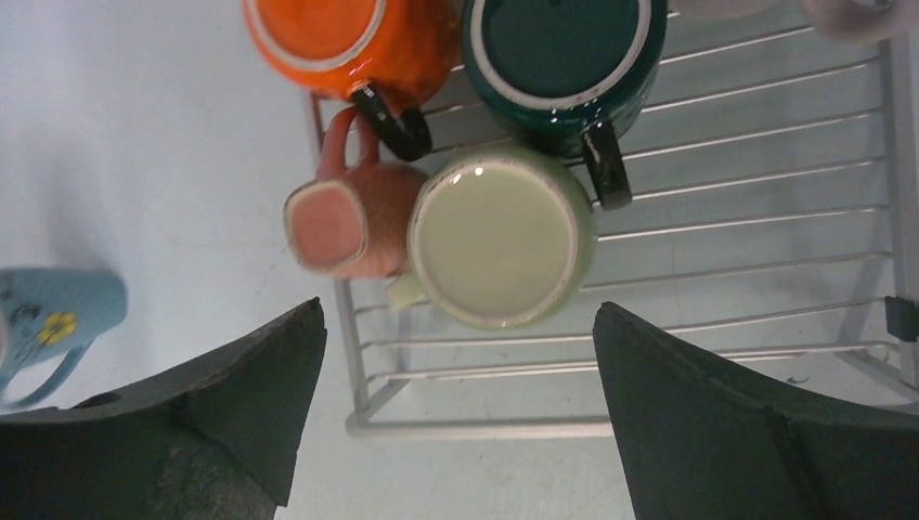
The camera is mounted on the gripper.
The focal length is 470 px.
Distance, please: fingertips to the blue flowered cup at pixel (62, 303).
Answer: Looks like 0.385m.
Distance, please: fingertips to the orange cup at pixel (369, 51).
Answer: Looks like 0.132m.
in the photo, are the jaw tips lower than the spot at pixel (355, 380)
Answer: No.
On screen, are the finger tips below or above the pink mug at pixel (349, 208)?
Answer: The finger tips appear below the pink mug at pixel (349, 208) in the photo.
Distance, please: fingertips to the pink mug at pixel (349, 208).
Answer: Looks like 0.090m.
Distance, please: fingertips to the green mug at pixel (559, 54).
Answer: Looks like 0.112m.
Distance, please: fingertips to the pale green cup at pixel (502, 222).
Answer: Looks like 0.059m.
